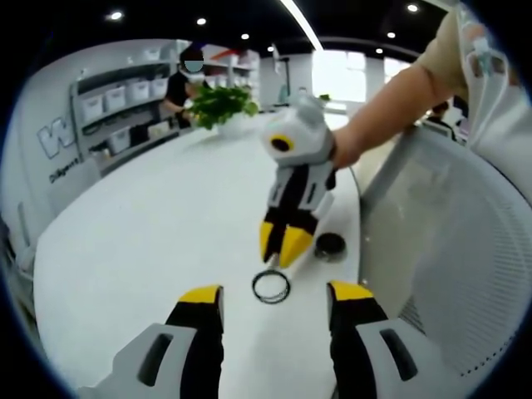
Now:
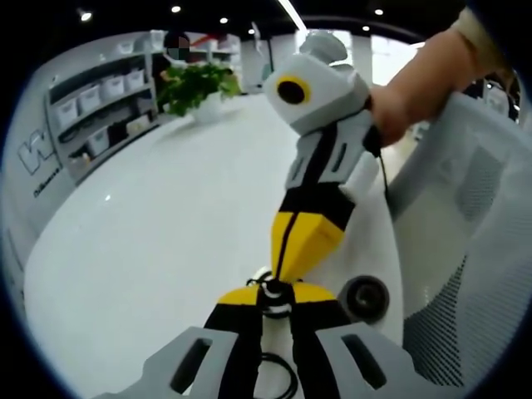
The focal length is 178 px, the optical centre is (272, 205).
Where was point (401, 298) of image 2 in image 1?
[356, 253]
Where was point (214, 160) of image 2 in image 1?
[239, 168]
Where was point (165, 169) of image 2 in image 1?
[200, 171]
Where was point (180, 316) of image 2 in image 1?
[219, 253]
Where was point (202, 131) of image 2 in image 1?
[226, 145]
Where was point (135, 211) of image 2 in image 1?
[178, 197]
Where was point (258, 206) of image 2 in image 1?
hidden
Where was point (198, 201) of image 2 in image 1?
[230, 194]
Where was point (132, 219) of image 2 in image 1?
[176, 202]
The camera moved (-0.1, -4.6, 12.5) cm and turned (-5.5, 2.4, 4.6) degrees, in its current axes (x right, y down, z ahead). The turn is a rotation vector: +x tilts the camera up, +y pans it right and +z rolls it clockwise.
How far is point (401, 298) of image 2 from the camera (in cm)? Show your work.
Match in image 1: (356, 253)
Lens distortion: too large to triangulate
Depth ≈ 11.2 cm
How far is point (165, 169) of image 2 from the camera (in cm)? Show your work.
Match in image 1: (200, 171)
Lens distortion: too large to triangulate
Depth ≈ 35.8 cm
